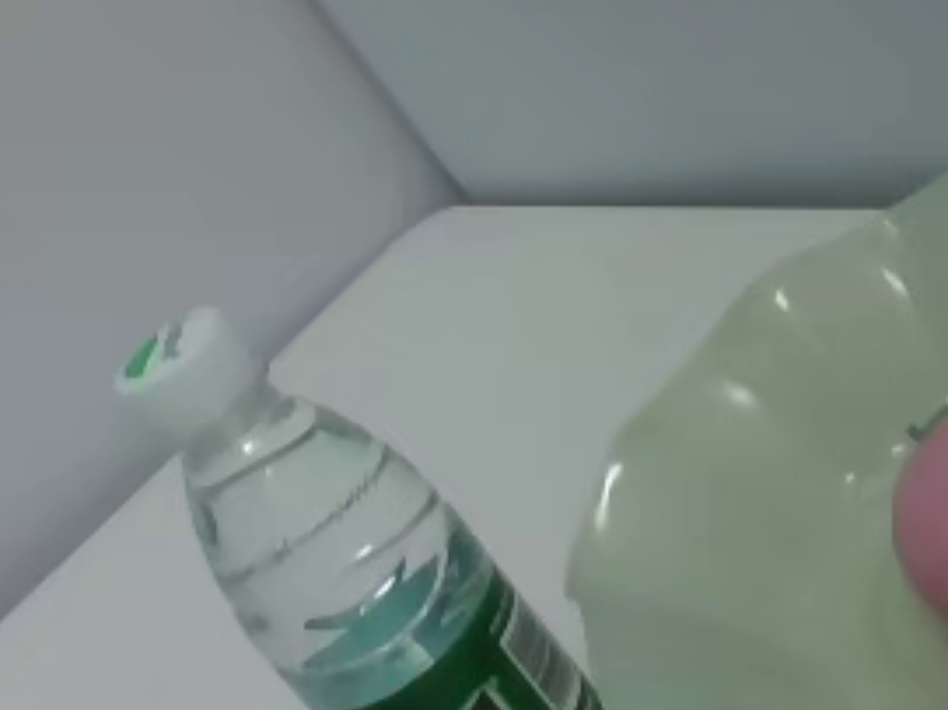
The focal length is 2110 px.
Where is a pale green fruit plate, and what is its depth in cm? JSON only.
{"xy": [736, 582], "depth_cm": 57.4}
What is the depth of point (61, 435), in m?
0.965
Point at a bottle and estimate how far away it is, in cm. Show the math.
Location: (348, 571)
Endpoints: (291, 681), (466, 530)
Span in pixels = sqrt((466 - 291)**2 + (681 - 530)**2) = 231 px
Actual span ~ 5.6 cm
Depth = focal length * actual span / span in pixels = 2110 * 5.6 / 231 = 51.2 cm
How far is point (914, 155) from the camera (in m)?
0.731
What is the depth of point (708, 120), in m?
0.812
